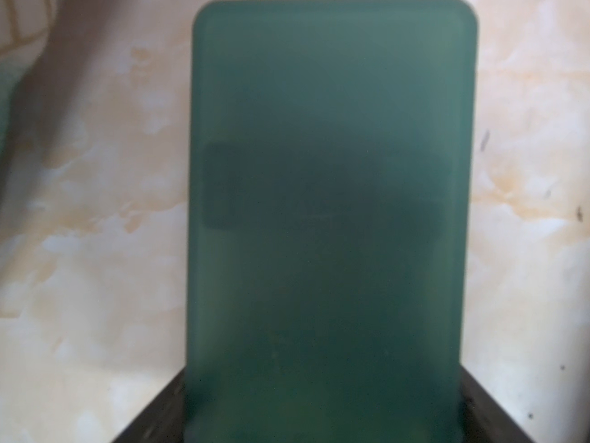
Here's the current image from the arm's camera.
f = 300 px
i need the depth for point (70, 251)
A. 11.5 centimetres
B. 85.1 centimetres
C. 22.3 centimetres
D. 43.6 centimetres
A
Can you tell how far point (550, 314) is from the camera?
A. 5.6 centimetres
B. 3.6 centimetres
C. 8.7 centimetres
C
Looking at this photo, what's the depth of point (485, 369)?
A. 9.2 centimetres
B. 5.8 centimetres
A
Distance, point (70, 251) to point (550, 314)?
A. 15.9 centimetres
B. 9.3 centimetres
A
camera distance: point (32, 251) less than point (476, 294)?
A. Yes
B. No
B
